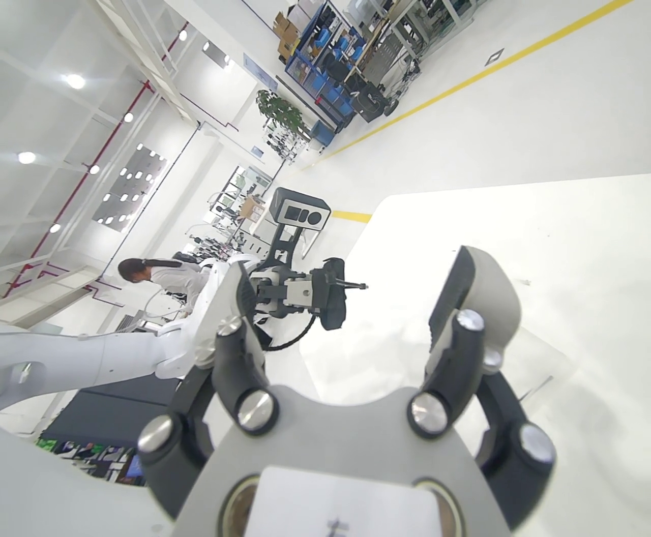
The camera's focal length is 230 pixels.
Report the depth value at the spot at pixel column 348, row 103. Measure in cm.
Roughly 440.6 centimeters from the viewpoint.
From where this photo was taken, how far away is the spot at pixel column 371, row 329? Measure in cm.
52.3 centimeters, roughly.
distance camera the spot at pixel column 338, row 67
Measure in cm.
Its depth is about 381.3 centimeters.
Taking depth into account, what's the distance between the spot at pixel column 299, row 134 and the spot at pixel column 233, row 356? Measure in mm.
Roughly 6123 millimeters.
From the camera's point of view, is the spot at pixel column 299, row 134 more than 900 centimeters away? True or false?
False.
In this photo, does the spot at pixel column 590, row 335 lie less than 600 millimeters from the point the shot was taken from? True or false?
True.
